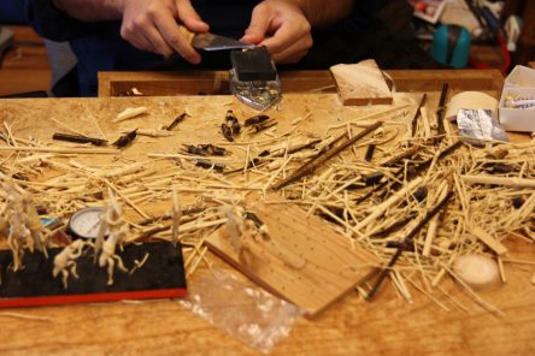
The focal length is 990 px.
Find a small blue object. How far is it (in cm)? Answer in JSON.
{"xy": [451, 46], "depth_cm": 185.1}
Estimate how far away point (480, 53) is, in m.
1.930
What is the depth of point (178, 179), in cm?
117.8
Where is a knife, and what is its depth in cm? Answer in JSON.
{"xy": [212, 41], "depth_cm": 132.6}
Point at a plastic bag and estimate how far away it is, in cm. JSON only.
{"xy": [241, 309], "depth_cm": 104.5}
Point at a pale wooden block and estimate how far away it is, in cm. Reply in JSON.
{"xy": [298, 257], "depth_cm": 107.6}
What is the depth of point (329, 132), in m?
1.267
